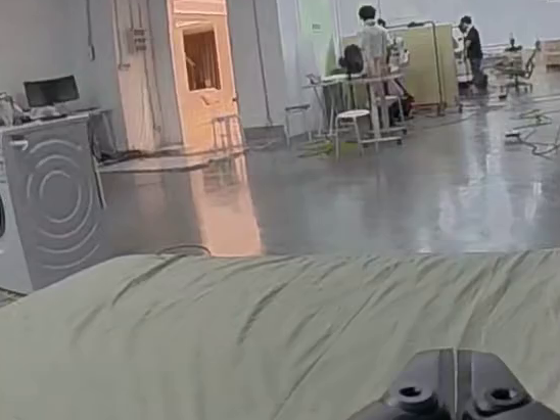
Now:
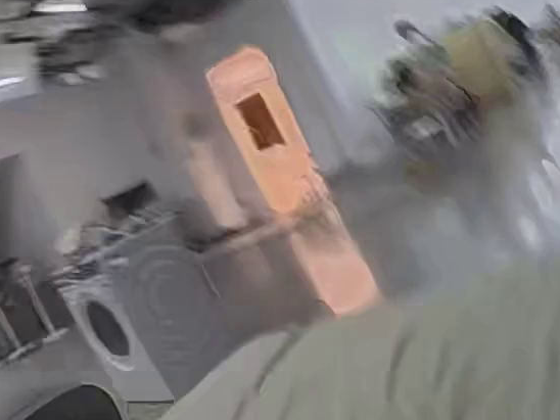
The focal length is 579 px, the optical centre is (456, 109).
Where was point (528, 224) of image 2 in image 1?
[425, 233]
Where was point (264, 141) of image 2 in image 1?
[197, 77]
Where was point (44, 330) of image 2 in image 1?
out of view
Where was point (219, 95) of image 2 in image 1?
[172, 19]
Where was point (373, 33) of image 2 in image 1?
[337, 9]
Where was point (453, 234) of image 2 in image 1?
[349, 221]
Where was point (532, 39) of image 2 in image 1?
[485, 65]
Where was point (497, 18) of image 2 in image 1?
[459, 35]
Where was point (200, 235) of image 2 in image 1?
[108, 147]
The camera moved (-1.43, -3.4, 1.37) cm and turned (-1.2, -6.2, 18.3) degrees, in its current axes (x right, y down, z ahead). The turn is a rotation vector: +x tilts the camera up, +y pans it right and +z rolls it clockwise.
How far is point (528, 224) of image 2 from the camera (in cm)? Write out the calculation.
Match in image 1: (425, 233)
Lens distortion: small
Corrected for the turn = (425, 233) rotated by (1.2, 6.2, -18.3) degrees = (525, 215)
Parallax in y = 215 - 224 = -9 px, too small to triangulate
Depth: about 313.0 cm
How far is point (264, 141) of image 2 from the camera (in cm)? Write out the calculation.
Match in image 1: (197, 77)
Lens distortion: too large to triangulate
Depth: about 785.0 cm
